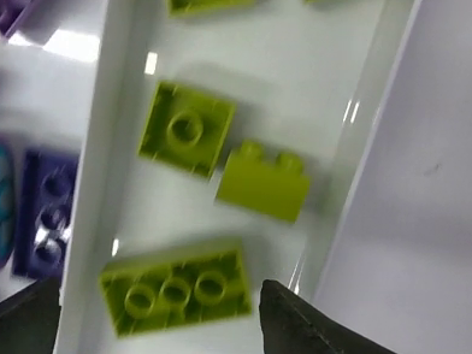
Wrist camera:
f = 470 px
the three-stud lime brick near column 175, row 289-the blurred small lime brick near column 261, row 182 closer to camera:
the blurred small lime brick
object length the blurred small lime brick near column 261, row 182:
3.2 cm
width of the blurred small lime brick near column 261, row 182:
2.0 cm
